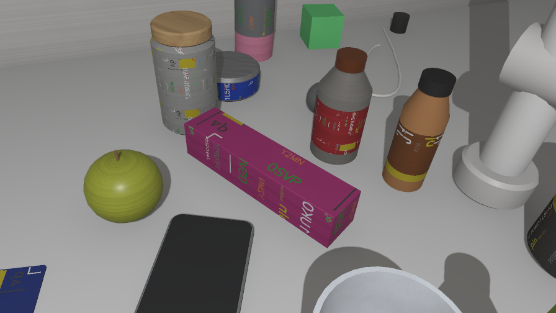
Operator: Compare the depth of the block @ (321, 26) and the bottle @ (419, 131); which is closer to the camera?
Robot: The bottle.
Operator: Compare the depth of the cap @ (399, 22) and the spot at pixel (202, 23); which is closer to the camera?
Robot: The spot at pixel (202, 23).
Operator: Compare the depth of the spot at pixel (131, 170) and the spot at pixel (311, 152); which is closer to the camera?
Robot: The spot at pixel (131, 170).
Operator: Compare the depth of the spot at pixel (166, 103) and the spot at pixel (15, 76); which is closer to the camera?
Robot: The spot at pixel (166, 103).
